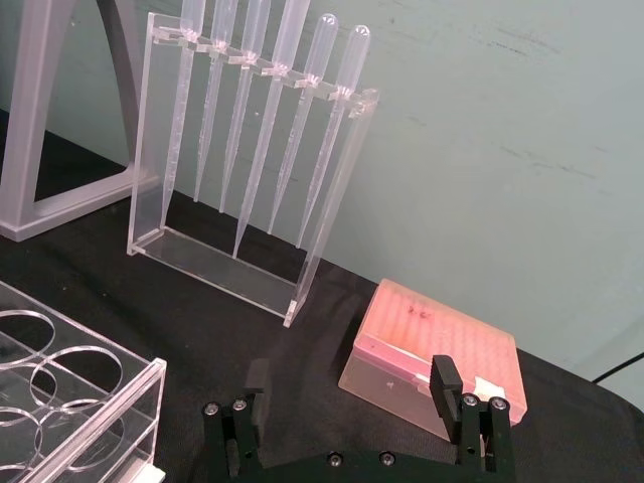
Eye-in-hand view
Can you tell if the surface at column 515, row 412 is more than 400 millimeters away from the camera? no
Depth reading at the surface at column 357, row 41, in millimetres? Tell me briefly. 234 millimeters from the camera.
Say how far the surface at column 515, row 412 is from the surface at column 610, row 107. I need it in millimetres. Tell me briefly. Estimated: 506 millimeters.
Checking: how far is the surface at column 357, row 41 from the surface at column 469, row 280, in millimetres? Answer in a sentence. They're about 583 millimeters apart.
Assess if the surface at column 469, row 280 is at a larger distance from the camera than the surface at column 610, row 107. yes
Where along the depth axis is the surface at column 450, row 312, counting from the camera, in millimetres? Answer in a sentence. Its depth is about 319 millimeters.
